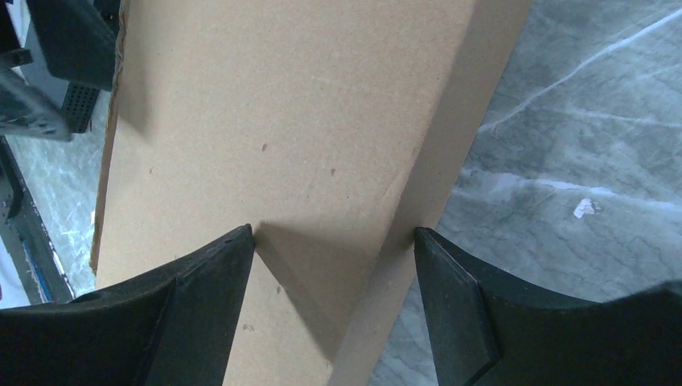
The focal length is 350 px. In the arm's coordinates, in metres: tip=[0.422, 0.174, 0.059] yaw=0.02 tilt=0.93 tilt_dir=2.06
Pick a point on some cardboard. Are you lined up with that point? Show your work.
Cardboard: pixel (299, 106)
Where the gripper would land, going straight down: (333, 235)
Gap right in the picture ≈ -0.006 m
Gap up in the picture ≈ 0.052 m
Picture right, in the arm's axes = (cos(yaw), sin(yaw)) = (cos(0.02), sin(0.02)) = (1.000, 0.020)
Picture up, in the arm's axes = (-sin(yaw), cos(yaw)) = (-0.020, 1.000)
Move = gap right × picture right + gap up × picture up = -0.006 × (1.000, 0.020) + 0.052 × (-0.020, 1.000) = (-0.007, 0.052) m
New position = tip + move = (0.422, 0.174) + (-0.007, 0.052) = (0.415, 0.226) m
Distance to move = √((-0.007)² + 0.052²) = 0.052 m
Lined up (within 0.02 m)? 0.052 ≥ 0.02, so no
